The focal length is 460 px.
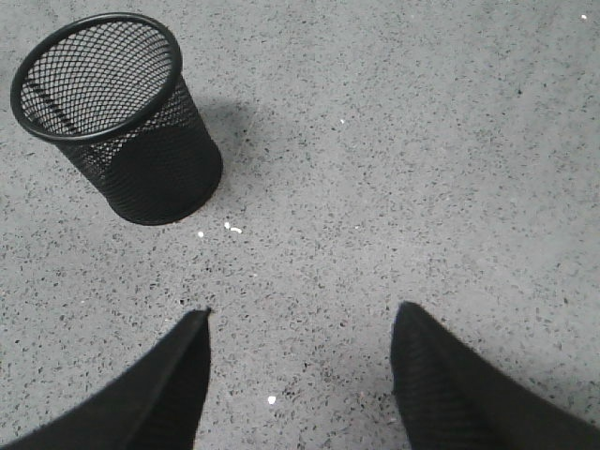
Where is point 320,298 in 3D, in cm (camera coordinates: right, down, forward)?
(1.0, 4.9, 26.8)

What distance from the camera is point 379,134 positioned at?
1.050 ft

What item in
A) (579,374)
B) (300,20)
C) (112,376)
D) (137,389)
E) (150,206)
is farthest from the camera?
(300,20)

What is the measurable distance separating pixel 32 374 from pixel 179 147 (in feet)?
0.504

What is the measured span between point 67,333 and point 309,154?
0.187 meters

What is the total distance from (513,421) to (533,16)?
0.377 metres

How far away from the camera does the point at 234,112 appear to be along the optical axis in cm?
34.2

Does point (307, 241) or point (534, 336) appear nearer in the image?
point (534, 336)

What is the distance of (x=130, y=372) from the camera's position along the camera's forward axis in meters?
0.084

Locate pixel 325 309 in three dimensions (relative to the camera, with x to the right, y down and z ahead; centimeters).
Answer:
(1.3, 5.5, 26.4)

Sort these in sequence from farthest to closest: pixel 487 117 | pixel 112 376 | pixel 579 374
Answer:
1. pixel 487 117
2. pixel 112 376
3. pixel 579 374

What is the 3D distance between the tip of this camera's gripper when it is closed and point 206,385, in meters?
0.027

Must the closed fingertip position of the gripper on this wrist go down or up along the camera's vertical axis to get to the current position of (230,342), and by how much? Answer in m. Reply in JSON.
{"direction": "down", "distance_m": 0.040}

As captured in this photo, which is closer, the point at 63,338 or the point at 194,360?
the point at 194,360

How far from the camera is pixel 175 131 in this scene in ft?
0.816

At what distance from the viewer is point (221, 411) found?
244 mm

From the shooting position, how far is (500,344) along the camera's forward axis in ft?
0.809

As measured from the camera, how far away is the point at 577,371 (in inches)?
9.33

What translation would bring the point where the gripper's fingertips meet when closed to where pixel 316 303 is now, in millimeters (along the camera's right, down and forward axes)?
(7, 19, 149)

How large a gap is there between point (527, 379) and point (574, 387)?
0.073 ft

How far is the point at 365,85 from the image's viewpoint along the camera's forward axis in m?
0.343

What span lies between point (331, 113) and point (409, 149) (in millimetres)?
63

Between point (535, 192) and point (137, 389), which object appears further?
point (535, 192)

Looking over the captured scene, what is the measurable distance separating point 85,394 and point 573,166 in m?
0.320

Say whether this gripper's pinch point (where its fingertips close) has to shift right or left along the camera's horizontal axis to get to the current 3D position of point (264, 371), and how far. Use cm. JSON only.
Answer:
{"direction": "left", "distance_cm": 2.2}

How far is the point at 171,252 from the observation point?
0.956ft

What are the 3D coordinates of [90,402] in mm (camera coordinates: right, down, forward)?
(-34, 30, 75)
